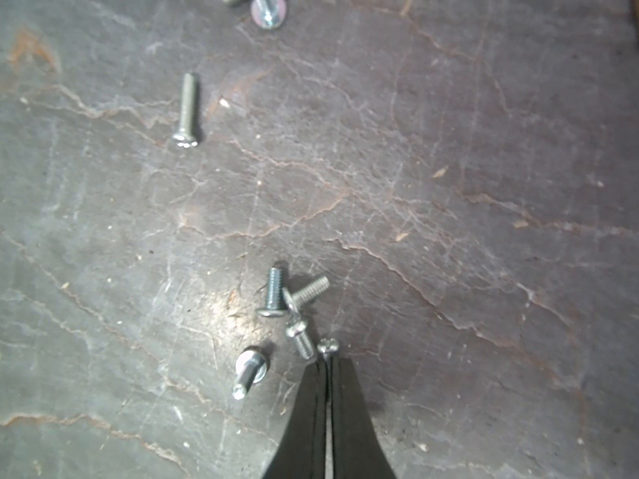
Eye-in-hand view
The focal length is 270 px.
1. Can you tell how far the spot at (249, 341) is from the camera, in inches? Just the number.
4.0
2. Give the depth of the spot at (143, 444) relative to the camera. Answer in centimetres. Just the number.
10.9
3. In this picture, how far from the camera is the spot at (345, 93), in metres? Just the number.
0.093
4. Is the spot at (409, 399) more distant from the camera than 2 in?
Yes.
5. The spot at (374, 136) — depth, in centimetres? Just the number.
9.3
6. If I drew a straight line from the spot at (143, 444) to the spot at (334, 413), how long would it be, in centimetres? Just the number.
8.5
